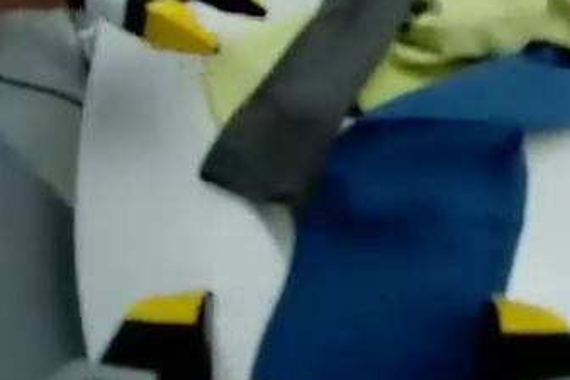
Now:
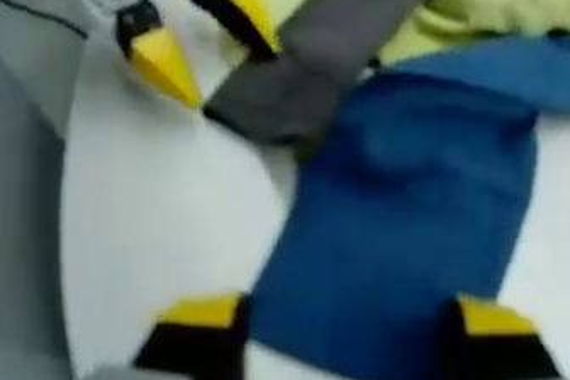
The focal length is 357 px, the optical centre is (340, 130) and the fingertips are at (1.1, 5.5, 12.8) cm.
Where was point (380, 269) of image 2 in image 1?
[382, 310]
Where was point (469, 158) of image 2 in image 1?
[457, 192]
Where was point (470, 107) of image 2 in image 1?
[453, 140]
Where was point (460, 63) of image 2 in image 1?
[440, 96]
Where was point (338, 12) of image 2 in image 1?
[316, 60]
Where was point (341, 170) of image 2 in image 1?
[334, 221]
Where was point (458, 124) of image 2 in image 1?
[444, 159]
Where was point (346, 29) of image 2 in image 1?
[326, 76]
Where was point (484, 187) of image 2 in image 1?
[475, 219]
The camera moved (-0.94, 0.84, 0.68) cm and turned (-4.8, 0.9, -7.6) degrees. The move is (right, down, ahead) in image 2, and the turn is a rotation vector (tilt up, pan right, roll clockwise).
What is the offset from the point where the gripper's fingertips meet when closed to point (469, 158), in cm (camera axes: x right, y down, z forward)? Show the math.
Same point in image 1: (457, 192)
Lens distortion: small
Without the rotation = (457, 192) rotated by (4.8, -0.9, 7.6) degrees = (442, 176)
Shift in x = 442 - 469 = -27 px
Pixels from centre = 442 - 340 = 102 px
Depth = (focal length * move right - pixels from centre * move ahead) / shift = (357 * (-0.94) - 102 * 0.68) / (-27) = (-335.58 - 69.36) / (-27) = -404.94 / (-27) = 15.0 cm
Right of the camera ~ 5.7 cm
Down from the camera ~ 1.2 cm
From the fingertips = (right, down, depth) - fingertips = (5.7, 1.2, 15.0) - (1.1, 5.5, 12.8) = (4.6, -4.3, 2.2) cm
Would closing now pinch that exact spot? no
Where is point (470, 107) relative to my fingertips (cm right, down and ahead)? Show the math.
Same point in image 1: (453, 140)
Lens distortion: too large to triangulate
Depth ~ 15.2 cm
Right of the camera ~ 5.8 cm
Down from the camera ~ -1.0 cm
From the fingertips = (right, down, depth) - fingertips = (5.8, -1.0, 15.2) - (1.1, 5.5, 12.8) = (4.7, -6.5, 2.4) cm
Would closing now pinch that exact spot? no
